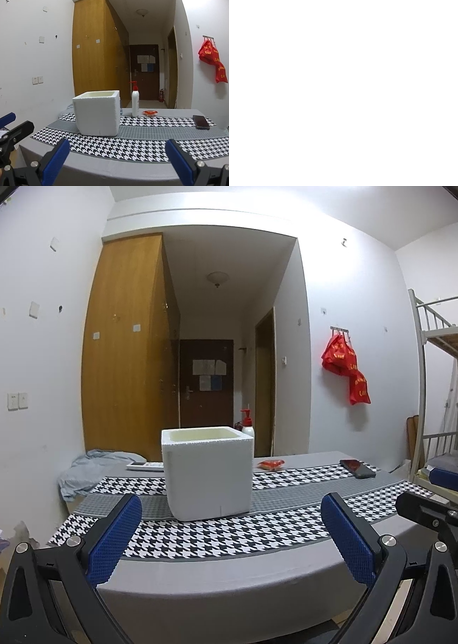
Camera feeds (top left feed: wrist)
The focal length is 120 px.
[request] Judging by depth only, is the grey bench at <135, 168> nearer to the viewer than the small red packet at <149, 112>? (Y/N)
[reply] Y
[request] Judging from the image, how far is the dark phone at <200, 122> from the wooden wardrobe at <96, 54>? A rough figure will do.
[reply] 1633 mm
[request] What distance is there between the grey bench at <135, 168> and the pump bottle at <135, 101>? A rough figure will do.
[reply] 402 mm
[request] Distance of the pump bottle at <135, 101> from the lens? A rough figure will do.
[reply] 623 mm
[request] I'd like the distance from the camera to the dark door at <144, 72>. A rough figure will do.
[reply] 4031 mm
[request] Work out how far the wooden wardrobe at <96, 54> is from the camera's viewpoint. A rough figure will do.
[reply] 1709 mm
[request] Taking the dark phone at <200, 122> as the closer one, how much farther is the spot at pixel <45, 86>? A rough figure will do.
[reply] 842 mm
[request] How far off is the spot at pixel <30, 48> from whoever took this picture? A rough figure will do.
[reply] 1010 mm
